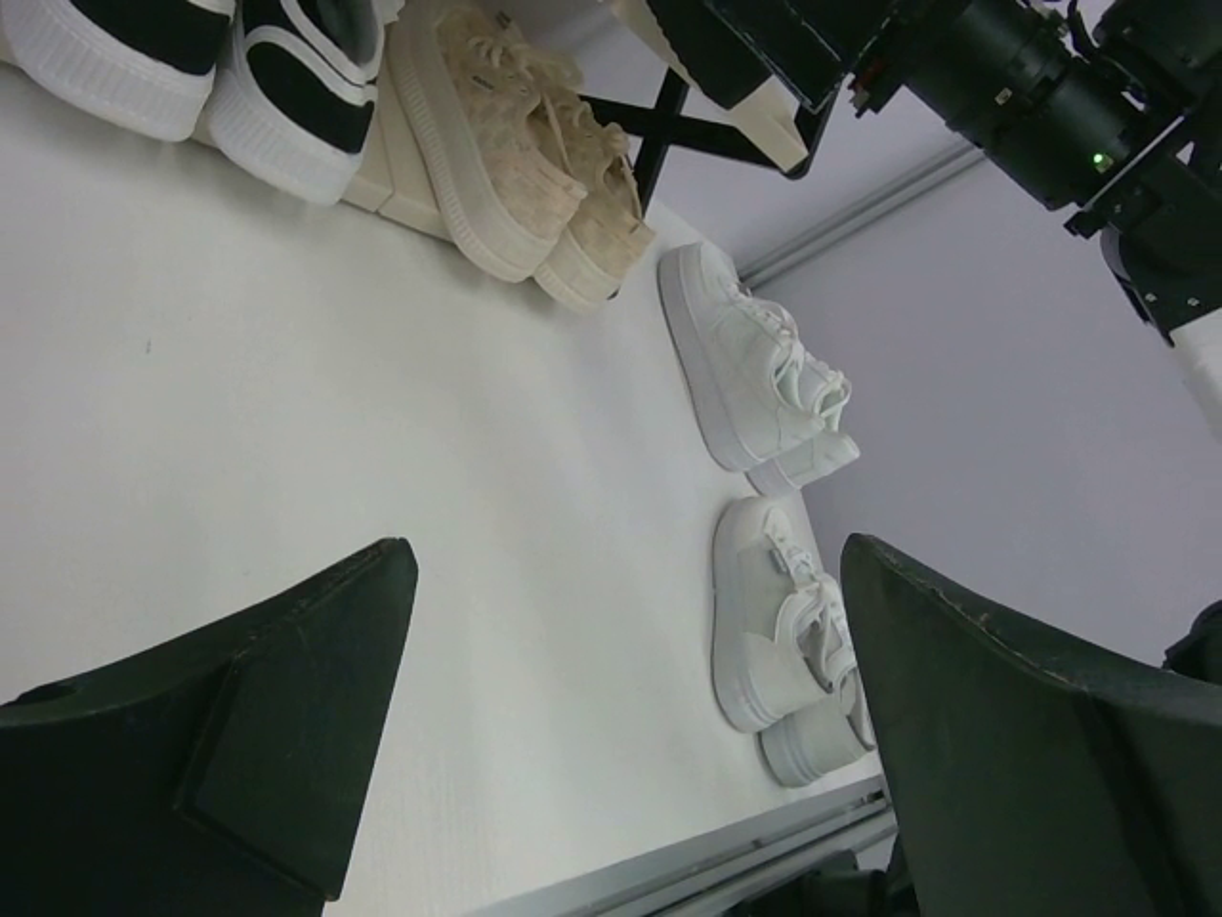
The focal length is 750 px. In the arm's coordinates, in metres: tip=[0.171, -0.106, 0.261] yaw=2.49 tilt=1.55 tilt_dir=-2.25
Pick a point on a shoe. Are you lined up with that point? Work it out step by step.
Shoe: at (128, 62)
Going straight down, the gripper lands at: (118, 776)
Gap right in the picture: about -0.128 m
Gap up in the picture: about 0.249 m
Picture right, in the arm's axes = (cos(yaw), sin(yaw)) = (cos(2.49), sin(2.49)) = (-0.795, 0.606)
Picture up, in the arm's axes = (-sin(yaw), cos(yaw)) = (-0.606, -0.795)
Move = gap right * picture right + gap up * picture up = -0.128 * (-0.795, 0.606) + 0.249 * (-0.606, -0.795) = (-0.049, -0.276) m
New position = tip + move = (0.171, -0.106) + (-0.049, -0.276) = (0.122, -0.382) m
Length of the move = sqrt((-0.049)^2 + (-0.276)^2) = 0.280 m
Lined up (within 0.02 m)? 0.280 >= 0.02, so no
